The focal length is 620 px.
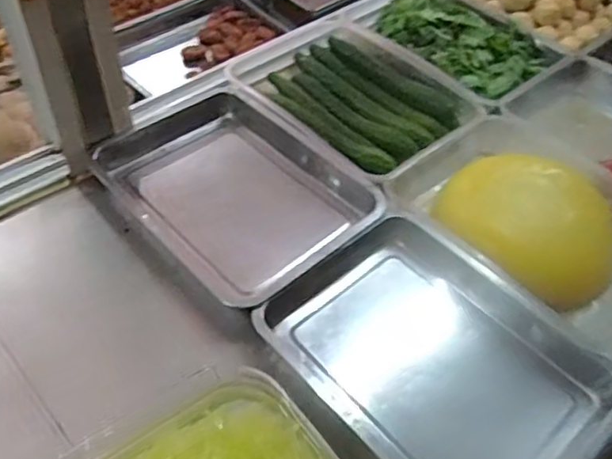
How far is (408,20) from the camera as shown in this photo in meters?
1.077

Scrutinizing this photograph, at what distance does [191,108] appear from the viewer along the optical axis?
94.2 cm

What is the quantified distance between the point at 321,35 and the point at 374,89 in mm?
152

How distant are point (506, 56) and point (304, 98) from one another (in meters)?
0.390

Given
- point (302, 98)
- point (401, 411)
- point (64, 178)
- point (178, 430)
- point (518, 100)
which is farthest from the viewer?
point (518, 100)

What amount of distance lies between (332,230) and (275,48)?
1.325 feet

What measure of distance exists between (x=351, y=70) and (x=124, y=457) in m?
0.722

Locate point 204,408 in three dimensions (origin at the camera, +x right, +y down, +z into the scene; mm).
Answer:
(-91, 161, 552)

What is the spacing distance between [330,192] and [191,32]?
59.6 centimetres

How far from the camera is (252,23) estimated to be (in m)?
1.250

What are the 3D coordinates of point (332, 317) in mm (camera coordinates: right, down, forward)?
(33, 108, 751)

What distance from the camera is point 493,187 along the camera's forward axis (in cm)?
80.9

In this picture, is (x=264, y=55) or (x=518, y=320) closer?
(x=518, y=320)

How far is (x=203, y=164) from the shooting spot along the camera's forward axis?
907mm

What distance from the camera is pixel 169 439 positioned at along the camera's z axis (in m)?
0.525

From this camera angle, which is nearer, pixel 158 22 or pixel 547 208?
pixel 547 208

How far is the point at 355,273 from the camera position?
2.614ft

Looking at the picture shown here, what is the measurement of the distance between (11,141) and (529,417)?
2.656 ft

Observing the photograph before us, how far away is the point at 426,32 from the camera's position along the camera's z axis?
3.475ft

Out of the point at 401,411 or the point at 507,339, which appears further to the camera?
the point at 507,339

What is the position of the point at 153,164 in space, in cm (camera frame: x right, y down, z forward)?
(-23.3, -9.9, 93.6)

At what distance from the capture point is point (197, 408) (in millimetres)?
552

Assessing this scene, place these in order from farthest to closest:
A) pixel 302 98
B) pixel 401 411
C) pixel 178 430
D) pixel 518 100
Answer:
pixel 518 100 → pixel 302 98 → pixel 401 411 → pixel 178 430
